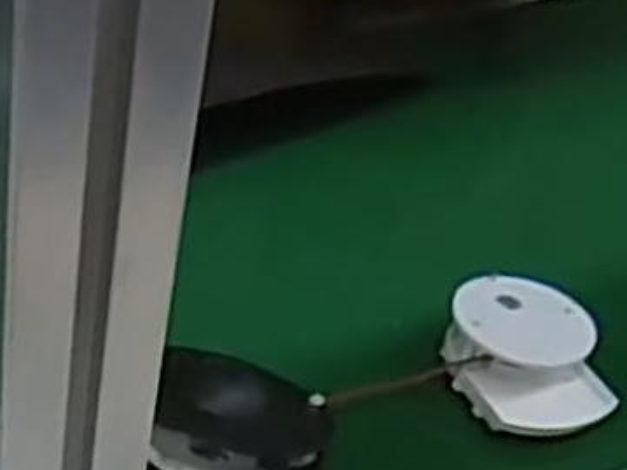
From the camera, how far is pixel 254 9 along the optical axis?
0.855m

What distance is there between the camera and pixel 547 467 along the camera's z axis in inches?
21.55

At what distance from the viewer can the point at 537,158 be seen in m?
1.423

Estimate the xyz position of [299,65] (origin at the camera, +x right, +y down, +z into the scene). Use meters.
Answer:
(-0.012, -0.121, 0.883)

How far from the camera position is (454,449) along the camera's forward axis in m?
0.550

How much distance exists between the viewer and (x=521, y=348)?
0.564 meters

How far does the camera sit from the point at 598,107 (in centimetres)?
141.7

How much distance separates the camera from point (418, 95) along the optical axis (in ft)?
2.634

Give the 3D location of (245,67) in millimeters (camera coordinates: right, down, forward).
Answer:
(-50, -118, 863)

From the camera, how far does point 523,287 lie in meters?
0.591

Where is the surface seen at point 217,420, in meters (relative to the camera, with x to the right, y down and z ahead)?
(-0.039, 0.075, 0.485)

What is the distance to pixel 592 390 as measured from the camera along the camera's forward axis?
1.890 feet
